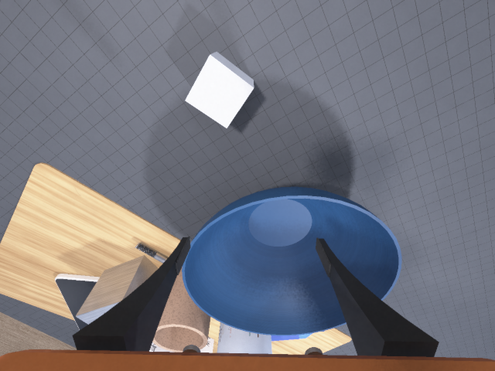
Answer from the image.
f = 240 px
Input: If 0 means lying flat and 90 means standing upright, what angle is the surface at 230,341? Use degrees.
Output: 90
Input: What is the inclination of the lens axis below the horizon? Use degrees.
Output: 58
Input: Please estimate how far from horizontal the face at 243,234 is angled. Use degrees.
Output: 42
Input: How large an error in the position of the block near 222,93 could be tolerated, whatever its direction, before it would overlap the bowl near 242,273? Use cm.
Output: 5.5
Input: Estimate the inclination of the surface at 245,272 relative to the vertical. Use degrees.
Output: 42
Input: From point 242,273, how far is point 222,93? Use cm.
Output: 20.5
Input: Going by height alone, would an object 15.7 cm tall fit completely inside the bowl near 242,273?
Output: No.
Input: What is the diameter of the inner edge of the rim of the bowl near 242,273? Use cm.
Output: 18.7
